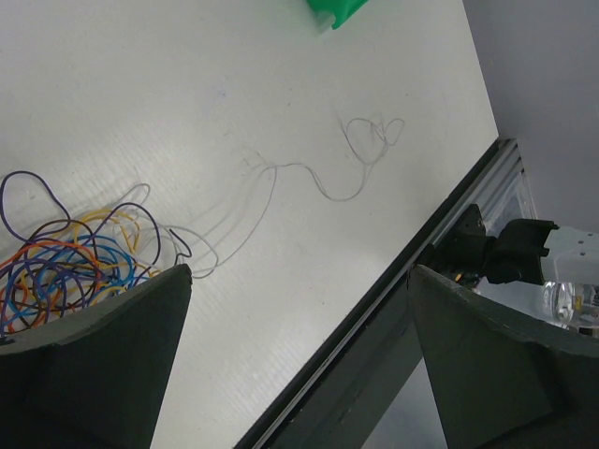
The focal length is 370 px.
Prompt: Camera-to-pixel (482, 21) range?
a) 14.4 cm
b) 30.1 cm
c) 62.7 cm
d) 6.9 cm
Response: c

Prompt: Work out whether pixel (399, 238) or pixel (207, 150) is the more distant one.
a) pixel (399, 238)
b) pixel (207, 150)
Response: a

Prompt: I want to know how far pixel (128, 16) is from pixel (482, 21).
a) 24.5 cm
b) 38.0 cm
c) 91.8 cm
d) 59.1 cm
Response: d

